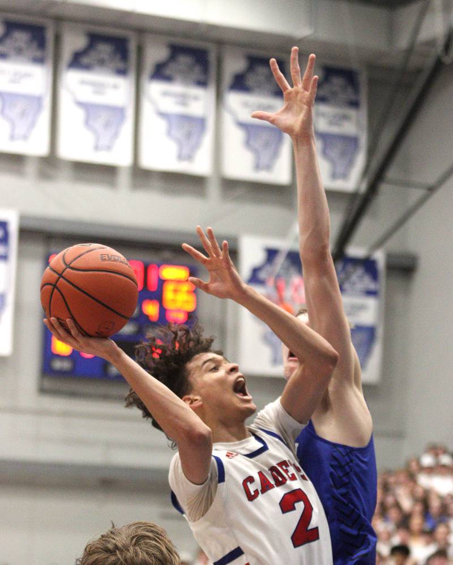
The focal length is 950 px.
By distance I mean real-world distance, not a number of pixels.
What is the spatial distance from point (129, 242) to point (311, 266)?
9.99 metres

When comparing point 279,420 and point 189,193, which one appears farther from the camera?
point 189,193

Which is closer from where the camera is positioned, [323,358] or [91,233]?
[323,358]

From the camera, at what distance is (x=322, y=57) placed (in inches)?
571

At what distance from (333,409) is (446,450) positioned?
9504 mm

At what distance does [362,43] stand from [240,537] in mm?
12245

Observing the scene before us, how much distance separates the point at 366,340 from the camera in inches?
550

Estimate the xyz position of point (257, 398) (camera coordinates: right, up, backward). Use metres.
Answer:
(0.44, -1.65, -13.53)

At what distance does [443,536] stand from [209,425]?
20.6 ft

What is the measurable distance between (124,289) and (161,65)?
11101 millimetres

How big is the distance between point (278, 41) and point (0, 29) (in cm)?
397

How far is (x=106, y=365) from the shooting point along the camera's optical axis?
1247 cm

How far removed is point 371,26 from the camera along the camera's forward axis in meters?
14.4

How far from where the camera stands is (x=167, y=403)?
9.64 ft

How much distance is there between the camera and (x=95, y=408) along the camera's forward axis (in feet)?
42.4

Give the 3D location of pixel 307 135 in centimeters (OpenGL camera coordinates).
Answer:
(30, 55, -355)

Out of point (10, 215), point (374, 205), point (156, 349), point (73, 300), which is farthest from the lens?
point (374, 205)

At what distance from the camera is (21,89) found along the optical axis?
13.0 metres

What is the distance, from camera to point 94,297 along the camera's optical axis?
9.99 ft

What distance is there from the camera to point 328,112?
564 inches

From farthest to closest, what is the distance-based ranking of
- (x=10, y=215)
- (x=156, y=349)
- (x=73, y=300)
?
(x=10, y=215)
(x=156, y=349)
(x=73, y=300)

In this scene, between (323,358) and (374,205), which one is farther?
(374,205)

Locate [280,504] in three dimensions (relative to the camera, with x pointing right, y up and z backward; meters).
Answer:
(0.18, -0.73, -3.13)
